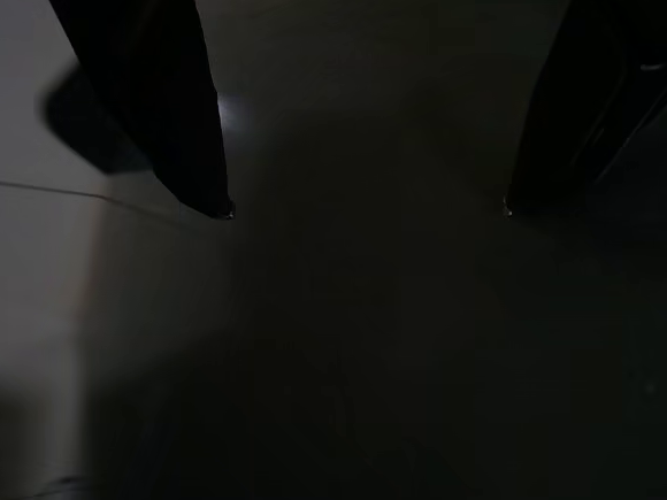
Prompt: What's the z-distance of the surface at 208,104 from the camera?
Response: 8.7 centimeters

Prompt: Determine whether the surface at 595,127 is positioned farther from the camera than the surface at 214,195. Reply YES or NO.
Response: NO

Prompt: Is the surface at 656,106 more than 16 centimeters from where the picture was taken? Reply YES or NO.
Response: NO

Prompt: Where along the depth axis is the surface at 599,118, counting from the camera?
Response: 7.2 centimeters

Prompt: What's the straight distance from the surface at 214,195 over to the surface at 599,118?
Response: 7.3 centimeters

